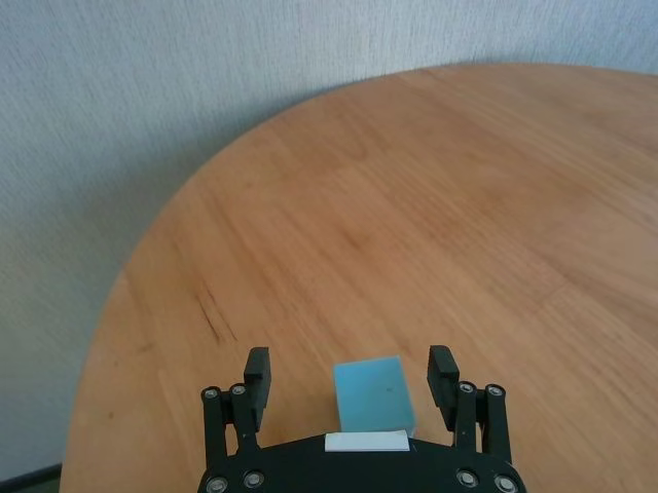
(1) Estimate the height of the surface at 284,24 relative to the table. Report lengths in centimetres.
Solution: About 6.4cm.
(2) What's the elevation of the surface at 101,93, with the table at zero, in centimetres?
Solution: About 3.1cm.
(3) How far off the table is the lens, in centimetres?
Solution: About 19.7cm.
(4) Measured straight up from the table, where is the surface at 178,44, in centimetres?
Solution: About 6.1cm.
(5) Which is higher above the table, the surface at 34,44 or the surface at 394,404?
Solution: The surface at 34,44.
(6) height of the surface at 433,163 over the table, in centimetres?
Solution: About 0.0cm.
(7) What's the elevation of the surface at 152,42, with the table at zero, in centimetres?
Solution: About 6.6cm.
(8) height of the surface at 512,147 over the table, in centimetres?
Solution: About 0.0cm.
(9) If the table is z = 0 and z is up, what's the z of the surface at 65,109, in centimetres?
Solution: About 2.4cm.
